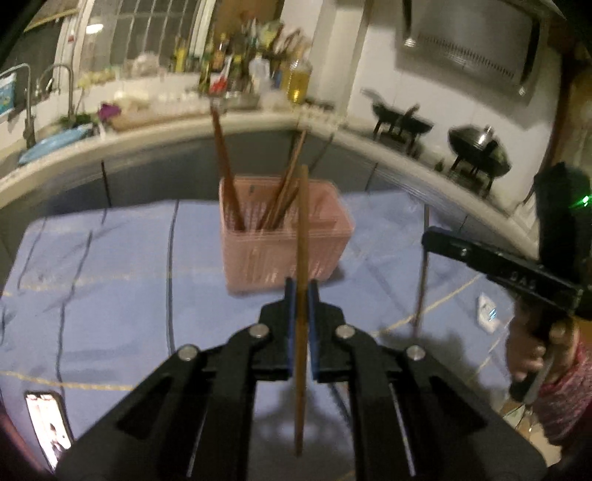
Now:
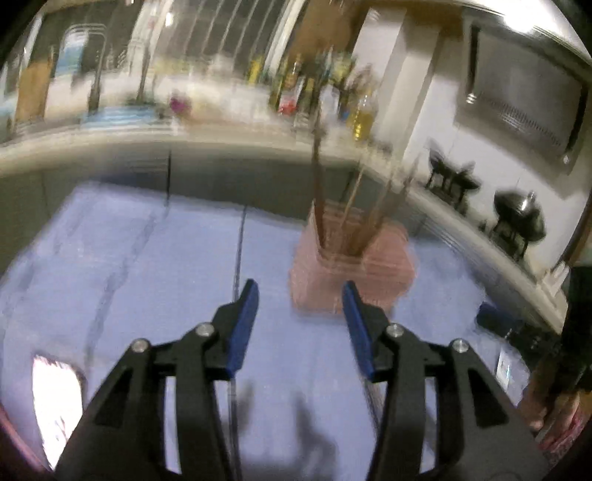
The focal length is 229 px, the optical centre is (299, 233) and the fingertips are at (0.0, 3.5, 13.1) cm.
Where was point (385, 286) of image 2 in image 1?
[325, 247]
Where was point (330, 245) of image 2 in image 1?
[253, 220]
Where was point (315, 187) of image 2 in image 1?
[223, 166]
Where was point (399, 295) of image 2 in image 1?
[344, 252]
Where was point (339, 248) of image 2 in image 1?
[261, 222]
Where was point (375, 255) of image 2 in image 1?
[306, 219]
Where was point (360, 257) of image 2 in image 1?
[284, 228]
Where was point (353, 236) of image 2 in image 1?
[273, 208]
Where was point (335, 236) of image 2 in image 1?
[257, 211]
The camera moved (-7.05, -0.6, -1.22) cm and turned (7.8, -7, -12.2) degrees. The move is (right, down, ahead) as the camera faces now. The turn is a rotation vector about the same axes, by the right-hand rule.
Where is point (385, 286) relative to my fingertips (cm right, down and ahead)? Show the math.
Same point in image 1: (325, 247)
Lens distortion: too large to triangulate
Depth: about 28.3 cm
Right of the camera: about 11.4 cm
Down from the camera: about 7.0 cm
Offset = (right, down, depth) - fingertips = (11.4, 7.0, 28.3) - (0.0, 3.5, 13.1) = (11.4, 3.5, 15.2) cm
Would the fingertips close on that exact spot? no
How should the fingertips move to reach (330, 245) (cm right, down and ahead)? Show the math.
Same point in image 1: (253, 220)
Lens distortion: small
With the camera's turn undone = (253, 220) rotated by (-7.8, 7, 12.2) degrees = (282, 245)
Disparity in x = 282 - 330 = -48 px
Pixels from centre = 282 - 299 = -17 px
Depth = (focal length * move right - pixels from centre * move ahead) / disparity = (229 * (-7.05) - (-17) * (-1.22)) / (-48) = (-1614.45 - 20.74) / (-48) = -1635.19 / (-48) = 34.1 cm
Right of the camera = (x - centre x) * depth / focal length = (330 - 299) * 34.1 / 229 = 4.6 cm
Down from the camera = (y - centre y) * depth / focal length = (245 - 233) * 34.1 / 229 = 1.8 cm
Offset = (right, down, depth) - fingertips = (4.6, 1.8, 34.1) - (0.0, 3.5, 13.1) = (4.6, -1.7, 21.0) cm
Would the fingertips close on that exact spot? no
